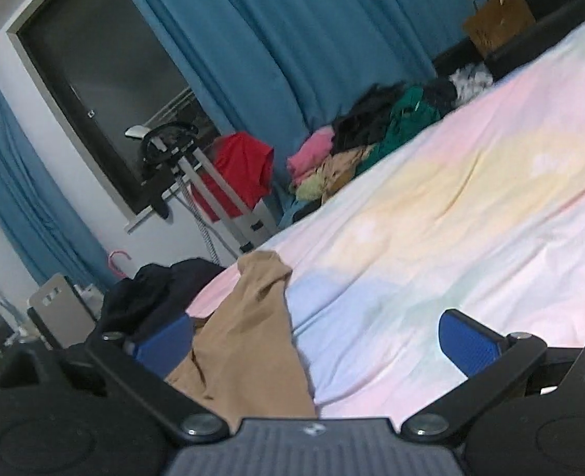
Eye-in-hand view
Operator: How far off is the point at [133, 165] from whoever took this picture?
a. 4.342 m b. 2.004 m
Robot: b
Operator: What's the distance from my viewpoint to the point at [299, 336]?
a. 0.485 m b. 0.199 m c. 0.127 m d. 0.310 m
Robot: a
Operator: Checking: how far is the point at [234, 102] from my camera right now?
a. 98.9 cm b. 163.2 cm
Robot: b
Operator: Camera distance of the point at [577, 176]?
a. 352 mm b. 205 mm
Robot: a
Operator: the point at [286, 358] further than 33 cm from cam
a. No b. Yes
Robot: b
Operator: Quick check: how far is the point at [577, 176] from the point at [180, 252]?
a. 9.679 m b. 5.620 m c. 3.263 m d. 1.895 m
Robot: d
